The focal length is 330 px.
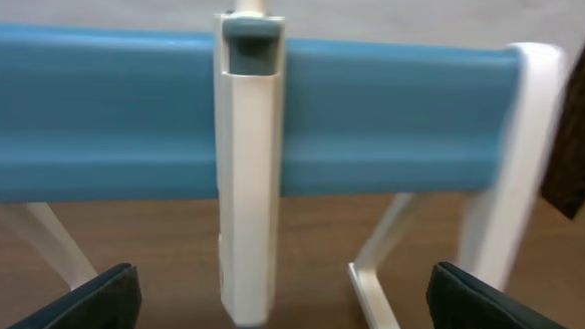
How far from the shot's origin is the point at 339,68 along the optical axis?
0.151 meters

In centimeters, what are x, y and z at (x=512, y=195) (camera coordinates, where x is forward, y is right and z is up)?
(16.5, 10.9, -1.5)

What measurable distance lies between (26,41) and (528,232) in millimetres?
585

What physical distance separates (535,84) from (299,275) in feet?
0.969

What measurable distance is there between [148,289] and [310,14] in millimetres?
364

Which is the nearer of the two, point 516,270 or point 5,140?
point 5,140

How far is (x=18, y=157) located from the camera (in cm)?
14.1

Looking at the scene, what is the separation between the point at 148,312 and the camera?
31.9 centimetres

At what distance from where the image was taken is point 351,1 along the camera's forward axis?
1.323 feet

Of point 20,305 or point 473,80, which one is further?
point 20,305

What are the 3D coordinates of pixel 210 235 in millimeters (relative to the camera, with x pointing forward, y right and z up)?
(413, -104, -90)

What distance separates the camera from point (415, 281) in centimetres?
38.4

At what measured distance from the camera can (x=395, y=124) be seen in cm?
16.4

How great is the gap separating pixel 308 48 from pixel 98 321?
12.5 cm

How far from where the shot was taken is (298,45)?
5.71 inches

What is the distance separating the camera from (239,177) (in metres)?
0.131

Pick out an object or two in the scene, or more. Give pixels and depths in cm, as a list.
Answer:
- pipette (248,174): 13.1 cm

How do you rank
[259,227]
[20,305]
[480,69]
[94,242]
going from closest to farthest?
[259,227], [480,69], [20,305], [94,242]
